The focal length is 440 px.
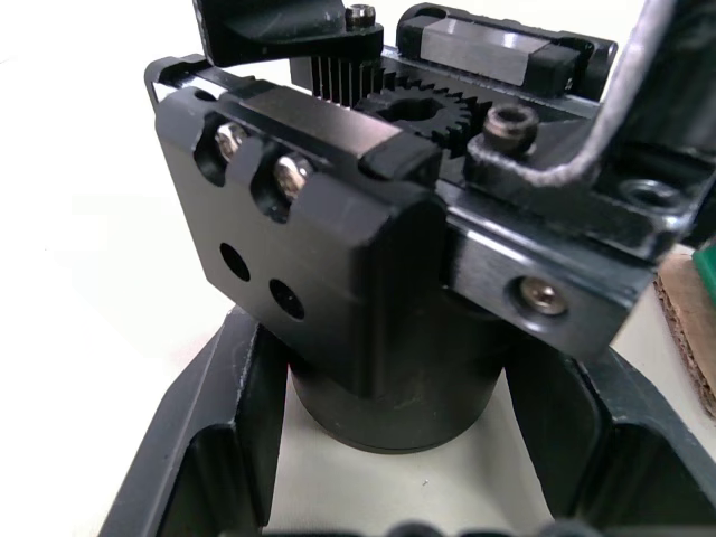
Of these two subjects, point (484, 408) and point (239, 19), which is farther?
point (484, 408)

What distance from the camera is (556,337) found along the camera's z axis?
0.05 meters

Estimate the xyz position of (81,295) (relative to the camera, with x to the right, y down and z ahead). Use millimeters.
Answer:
(-71, 8, 111)

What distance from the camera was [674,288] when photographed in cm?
11.4

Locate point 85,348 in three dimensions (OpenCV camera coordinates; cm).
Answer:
(-6.3, 1.9, 10.1)

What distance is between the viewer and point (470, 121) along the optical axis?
6.4cm

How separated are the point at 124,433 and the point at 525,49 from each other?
10.1cm

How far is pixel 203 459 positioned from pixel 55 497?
4.6 centimetres

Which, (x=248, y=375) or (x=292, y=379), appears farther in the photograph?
(x=292, y=379)

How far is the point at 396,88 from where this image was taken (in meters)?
0.07

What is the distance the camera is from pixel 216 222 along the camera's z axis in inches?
2.29

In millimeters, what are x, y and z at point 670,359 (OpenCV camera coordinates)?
(75, 22, 103)

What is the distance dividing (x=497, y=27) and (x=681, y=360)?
88mm

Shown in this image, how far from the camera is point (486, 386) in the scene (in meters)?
0.08

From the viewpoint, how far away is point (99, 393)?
9.4cm

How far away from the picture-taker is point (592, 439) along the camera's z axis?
0.199 ft

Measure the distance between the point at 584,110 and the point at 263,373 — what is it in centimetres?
6.2

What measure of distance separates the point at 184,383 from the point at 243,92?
42 mm

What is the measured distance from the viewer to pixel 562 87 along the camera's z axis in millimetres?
66

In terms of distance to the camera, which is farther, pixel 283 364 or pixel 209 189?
pixel 283 364

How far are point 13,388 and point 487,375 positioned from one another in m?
0.10
